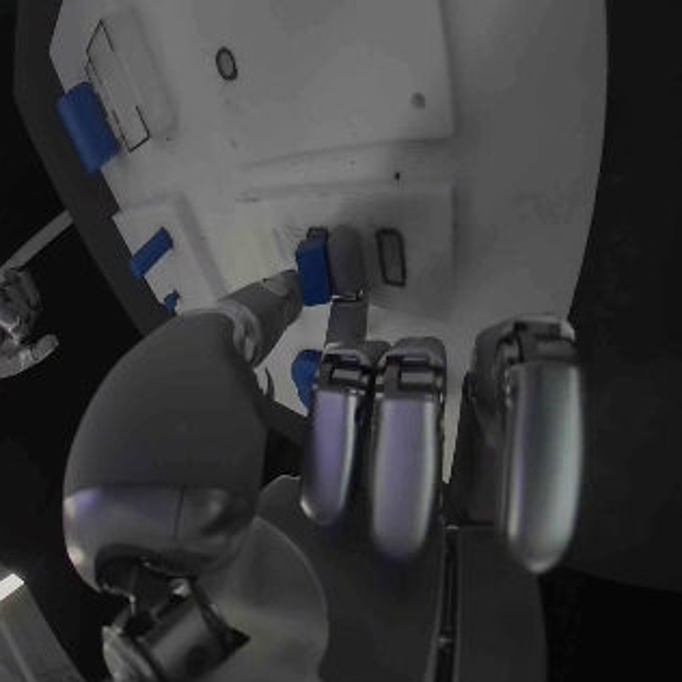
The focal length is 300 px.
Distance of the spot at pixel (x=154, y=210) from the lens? 192 mm
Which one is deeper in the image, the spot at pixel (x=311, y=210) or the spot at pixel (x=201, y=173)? The spot at pixel (x=201, y=173)
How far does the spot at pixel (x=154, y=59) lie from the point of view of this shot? 114 mm
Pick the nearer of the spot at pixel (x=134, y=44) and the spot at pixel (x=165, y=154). The spot at pixel (x=134, y=44)
